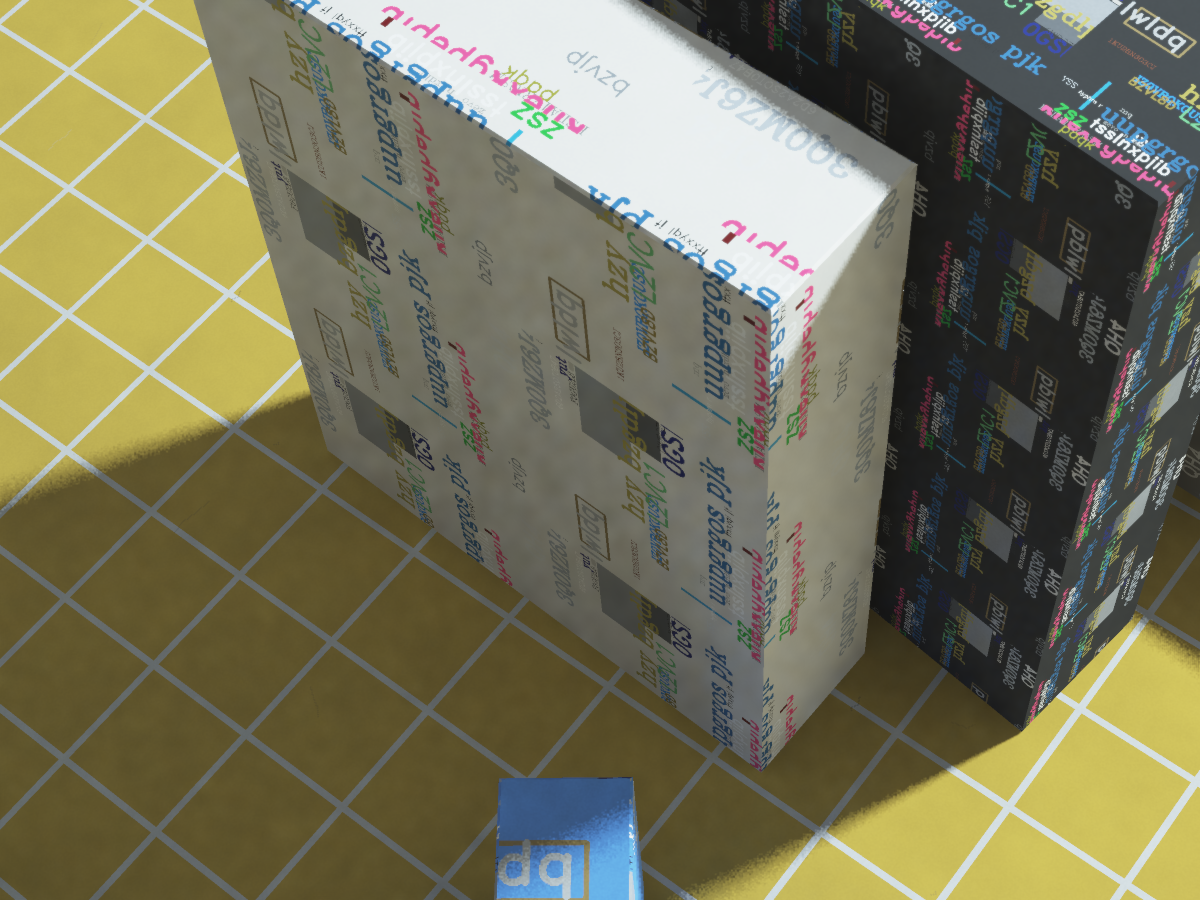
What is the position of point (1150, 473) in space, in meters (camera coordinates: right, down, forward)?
(0.157, 0.007, 0.631)

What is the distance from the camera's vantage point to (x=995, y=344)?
57.4cm

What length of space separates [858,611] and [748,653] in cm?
6.3

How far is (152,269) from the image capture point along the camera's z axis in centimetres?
83.7

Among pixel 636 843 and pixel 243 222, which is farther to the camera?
pixel 243 222

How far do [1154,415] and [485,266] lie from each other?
183 millimetres

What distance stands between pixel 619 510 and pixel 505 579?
0.122 metres

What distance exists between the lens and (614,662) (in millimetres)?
738

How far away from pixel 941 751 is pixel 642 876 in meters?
0.108

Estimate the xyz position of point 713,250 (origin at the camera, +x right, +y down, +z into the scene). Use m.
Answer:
(0.026, -0.046, 0.508)

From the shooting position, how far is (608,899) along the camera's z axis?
0.605 meters

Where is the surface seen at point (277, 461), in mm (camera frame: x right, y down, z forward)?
(-115, 4, 789)

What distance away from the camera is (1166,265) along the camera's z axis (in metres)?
0.517

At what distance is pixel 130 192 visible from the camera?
857 mm

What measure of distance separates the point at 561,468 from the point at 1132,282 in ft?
0.649

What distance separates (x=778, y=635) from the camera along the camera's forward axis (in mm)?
644

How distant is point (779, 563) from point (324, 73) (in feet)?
0.587

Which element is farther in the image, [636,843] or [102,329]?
[102,329]

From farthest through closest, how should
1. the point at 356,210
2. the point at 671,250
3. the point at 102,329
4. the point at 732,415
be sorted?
the point at 102,329, the point at 356,210, the point at 732,415, the point at 671,250

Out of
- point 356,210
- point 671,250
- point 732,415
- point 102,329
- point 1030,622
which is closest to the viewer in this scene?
point 671,250

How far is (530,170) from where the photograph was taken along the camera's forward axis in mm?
530

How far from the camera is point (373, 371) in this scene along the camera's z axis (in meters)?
0.701
